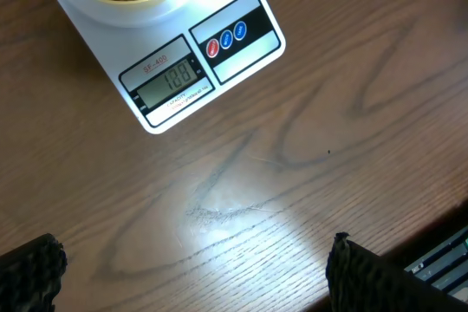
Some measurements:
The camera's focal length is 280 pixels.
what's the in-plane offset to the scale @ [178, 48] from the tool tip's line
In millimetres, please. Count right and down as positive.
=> [-18, -49]
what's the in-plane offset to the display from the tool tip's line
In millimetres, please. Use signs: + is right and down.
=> [-23, -23]
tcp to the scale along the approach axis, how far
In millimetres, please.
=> 188
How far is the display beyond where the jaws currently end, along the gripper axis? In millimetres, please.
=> 182
